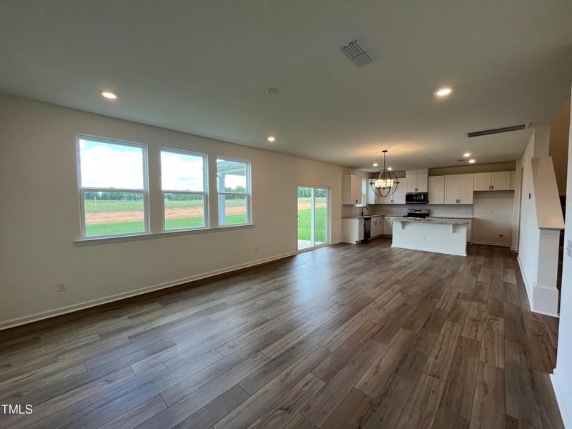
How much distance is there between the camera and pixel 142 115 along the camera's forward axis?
335cm

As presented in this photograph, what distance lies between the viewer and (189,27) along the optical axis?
5.46 ft

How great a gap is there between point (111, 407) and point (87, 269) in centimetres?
230

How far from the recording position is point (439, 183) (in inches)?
322

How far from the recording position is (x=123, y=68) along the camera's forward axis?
7.14ft

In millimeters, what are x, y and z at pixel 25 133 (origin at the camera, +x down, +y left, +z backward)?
(-995, 3194, -2803)

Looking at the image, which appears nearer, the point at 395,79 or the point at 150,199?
the point at 395,79

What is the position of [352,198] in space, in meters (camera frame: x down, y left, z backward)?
(-0.58, -2.43, -8.30)

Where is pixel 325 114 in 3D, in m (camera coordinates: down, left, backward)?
(-1.43, -0.57, -3.27)

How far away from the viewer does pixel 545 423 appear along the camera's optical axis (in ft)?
5.04

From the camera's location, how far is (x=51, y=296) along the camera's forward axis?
302cm

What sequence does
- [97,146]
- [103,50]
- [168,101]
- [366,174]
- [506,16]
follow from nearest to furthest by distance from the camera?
[506,16]
[103,50]
[168,101]
[97,146]
[366,174]

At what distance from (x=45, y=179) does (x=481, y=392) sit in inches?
201

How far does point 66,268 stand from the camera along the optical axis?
3109 millimetres

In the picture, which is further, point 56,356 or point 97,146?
point 97,146

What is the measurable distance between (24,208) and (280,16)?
3.65m

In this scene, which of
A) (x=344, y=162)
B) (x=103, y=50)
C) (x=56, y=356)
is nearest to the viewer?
(x=103, y=50)

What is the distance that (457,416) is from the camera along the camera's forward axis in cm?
159

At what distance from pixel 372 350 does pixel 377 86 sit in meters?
2.77

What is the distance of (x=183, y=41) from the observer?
180cm

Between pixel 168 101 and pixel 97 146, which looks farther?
pixel 97 146

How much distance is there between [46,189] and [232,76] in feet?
9.30

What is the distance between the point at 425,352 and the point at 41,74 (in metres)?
4.72
